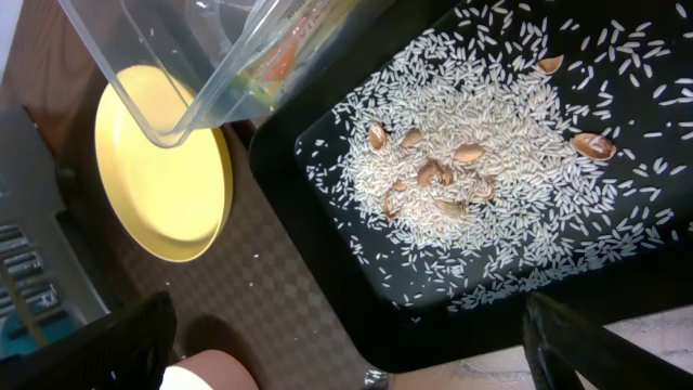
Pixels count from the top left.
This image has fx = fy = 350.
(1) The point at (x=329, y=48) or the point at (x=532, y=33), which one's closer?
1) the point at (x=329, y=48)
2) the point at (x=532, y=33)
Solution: 2
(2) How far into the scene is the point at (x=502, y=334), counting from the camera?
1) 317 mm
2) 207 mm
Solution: 2
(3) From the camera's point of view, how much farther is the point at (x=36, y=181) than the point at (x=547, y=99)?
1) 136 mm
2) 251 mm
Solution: 2
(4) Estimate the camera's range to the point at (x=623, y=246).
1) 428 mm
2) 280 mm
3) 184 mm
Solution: 3
